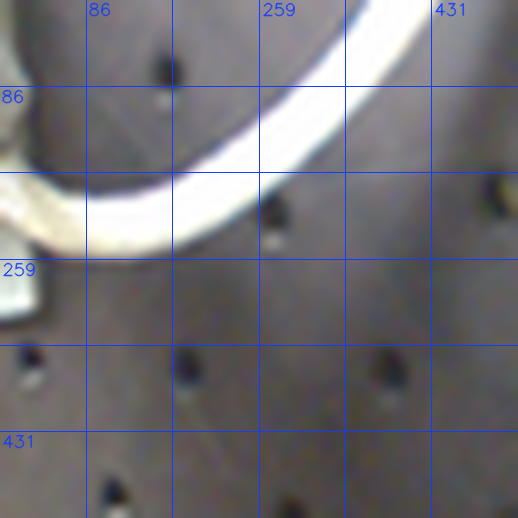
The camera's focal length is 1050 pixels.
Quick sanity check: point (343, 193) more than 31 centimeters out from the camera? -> no
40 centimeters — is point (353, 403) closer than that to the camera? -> yes
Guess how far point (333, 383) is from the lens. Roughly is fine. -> 15 centimeters
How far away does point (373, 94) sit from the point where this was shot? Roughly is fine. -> 14 centimeters
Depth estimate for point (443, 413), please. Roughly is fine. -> 14 centimeters
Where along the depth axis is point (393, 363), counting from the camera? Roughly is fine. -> 15 centimeters
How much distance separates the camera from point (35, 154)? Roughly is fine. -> 17 centimeters
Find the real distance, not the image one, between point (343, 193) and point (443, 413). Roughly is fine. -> 3 centimeters
